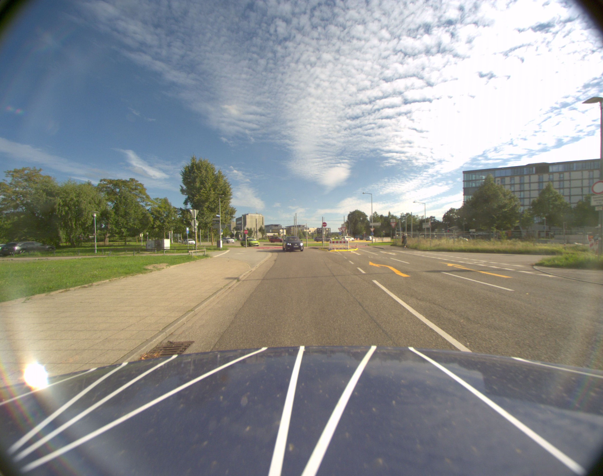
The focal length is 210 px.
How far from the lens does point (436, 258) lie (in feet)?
50.7

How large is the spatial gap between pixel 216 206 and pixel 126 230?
1843 centimetres

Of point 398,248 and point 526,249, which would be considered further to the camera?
point 398,248

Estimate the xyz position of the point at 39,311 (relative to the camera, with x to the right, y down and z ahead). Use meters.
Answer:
(-5.89, 1.59, 4.73)

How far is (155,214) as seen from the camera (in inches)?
1878

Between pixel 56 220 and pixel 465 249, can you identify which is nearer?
pixel 465 249

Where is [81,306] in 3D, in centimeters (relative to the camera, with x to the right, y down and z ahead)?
(-529, 158, 505)

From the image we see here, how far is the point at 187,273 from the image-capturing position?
9.71 meters

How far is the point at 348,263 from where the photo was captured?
1255 cm

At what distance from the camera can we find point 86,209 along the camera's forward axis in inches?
1223

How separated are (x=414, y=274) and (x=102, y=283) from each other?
1137 centimetres

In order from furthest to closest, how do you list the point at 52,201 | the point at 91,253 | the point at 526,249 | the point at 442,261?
the point at 52,201, the point at 91,253, the point at 526,249, the point at 442,261

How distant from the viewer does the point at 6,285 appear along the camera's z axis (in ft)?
21.7

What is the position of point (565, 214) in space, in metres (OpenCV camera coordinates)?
(53.58, -5.33, 43.15)

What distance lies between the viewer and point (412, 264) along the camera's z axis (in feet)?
38.6

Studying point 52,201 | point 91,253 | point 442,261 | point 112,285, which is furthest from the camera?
point 52,201

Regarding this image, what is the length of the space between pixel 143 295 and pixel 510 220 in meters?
64.8

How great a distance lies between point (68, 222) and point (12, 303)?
38.7m

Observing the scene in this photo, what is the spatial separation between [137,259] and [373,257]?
16.8m

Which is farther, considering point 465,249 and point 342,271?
point 465,249

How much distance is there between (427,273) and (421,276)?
0.73 meters

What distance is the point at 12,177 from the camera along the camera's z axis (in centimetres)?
3299

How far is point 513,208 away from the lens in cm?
4320
